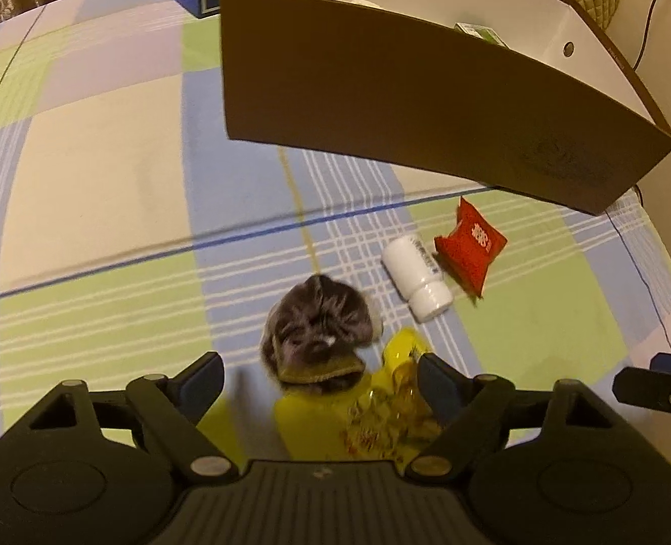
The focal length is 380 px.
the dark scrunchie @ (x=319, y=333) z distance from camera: 17.4 cm
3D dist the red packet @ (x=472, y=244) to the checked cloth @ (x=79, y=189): 26.9 cm
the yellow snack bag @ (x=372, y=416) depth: 18.1 cm
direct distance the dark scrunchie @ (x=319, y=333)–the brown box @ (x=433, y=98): 15.5 cm
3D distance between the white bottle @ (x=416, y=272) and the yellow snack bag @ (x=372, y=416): 8.3 cm
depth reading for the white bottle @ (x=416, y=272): 21.0 cm
